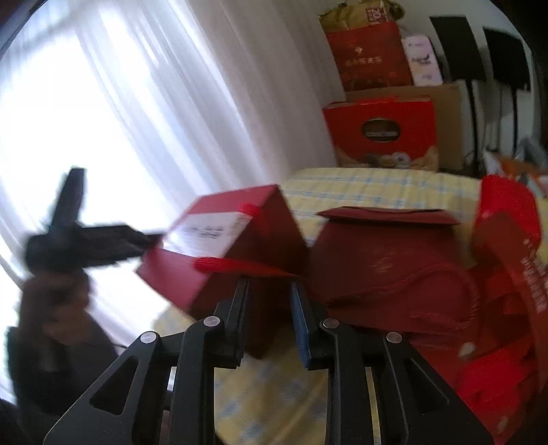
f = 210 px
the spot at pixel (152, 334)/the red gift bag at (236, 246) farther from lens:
red gift bag at (236, 246)
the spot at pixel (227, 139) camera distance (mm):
383
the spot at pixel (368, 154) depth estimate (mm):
543
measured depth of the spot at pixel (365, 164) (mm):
571
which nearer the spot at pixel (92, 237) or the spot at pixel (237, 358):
spot at pixel (237, 358)
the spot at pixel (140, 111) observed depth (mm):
309
